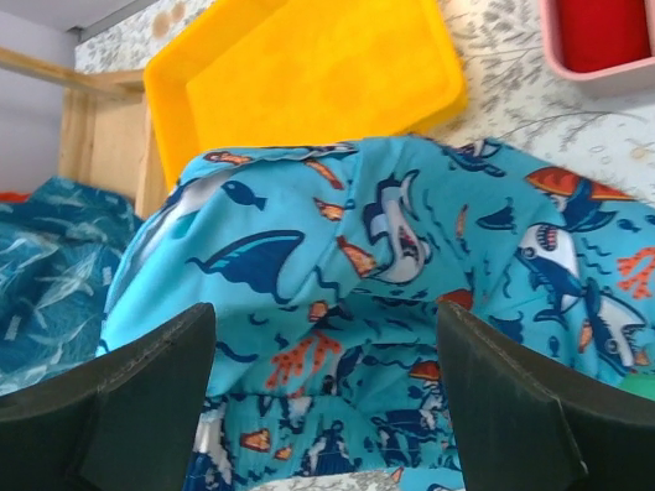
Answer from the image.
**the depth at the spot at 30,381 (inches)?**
Roughly 16.6 inches from the viewpoint.

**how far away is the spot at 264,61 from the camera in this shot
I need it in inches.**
About 23.3 inches.

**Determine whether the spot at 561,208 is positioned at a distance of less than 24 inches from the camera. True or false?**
True.

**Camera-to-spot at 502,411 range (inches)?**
I'd say 3.6 inches.

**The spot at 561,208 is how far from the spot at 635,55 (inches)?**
About 4.6 inches, straight-line.

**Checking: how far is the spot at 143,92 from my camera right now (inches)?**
Approximately 28.2 inches.

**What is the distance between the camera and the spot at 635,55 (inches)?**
Depth: 13.3 inches.

